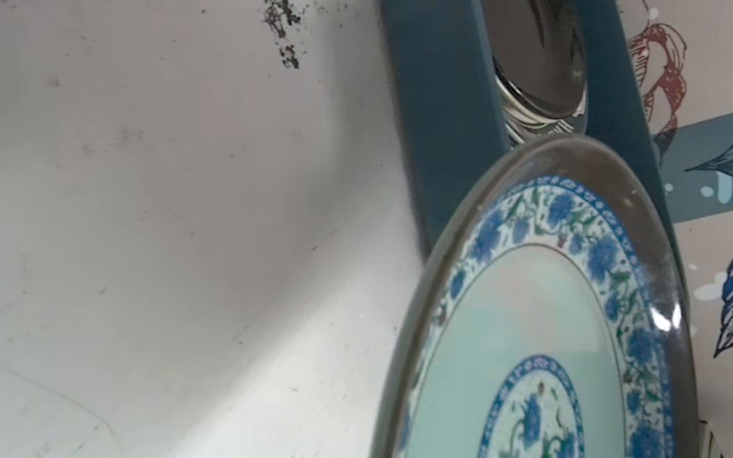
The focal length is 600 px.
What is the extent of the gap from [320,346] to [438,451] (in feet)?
0.46

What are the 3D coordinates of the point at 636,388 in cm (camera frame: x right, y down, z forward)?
(8.4, 4.6, 19.2)

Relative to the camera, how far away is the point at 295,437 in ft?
0.83

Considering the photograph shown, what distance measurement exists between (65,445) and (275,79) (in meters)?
0.17

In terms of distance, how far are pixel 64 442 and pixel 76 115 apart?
10.0 centimetres

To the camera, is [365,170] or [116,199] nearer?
[116,199]

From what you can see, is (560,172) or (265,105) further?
(265,105)

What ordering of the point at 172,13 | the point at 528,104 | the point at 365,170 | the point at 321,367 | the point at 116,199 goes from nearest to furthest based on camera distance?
1. the point at 116,199
2. the point at 172,13
3. the point at 321,367
4. the point at 365,170
5. the point at 528,104

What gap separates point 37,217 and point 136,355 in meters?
0.05

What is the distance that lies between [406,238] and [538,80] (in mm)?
128

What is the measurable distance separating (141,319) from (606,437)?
156 mm

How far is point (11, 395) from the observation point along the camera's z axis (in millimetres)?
181

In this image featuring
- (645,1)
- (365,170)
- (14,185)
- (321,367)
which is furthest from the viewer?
(645,1)

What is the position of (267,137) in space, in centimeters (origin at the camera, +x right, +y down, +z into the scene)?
(-4.5, -4.0, 27.1)

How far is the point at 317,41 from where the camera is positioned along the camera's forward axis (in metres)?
0.31

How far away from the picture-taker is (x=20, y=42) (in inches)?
7.79

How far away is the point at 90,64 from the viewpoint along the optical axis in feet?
0.70

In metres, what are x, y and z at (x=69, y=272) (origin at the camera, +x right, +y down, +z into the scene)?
(-0.097, 0.012, 0.198)

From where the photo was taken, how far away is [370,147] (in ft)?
1.07

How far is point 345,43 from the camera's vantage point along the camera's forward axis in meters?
0.33

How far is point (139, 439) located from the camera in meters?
0.21

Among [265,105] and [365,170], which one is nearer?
[265,105]

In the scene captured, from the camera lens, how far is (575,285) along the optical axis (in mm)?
172
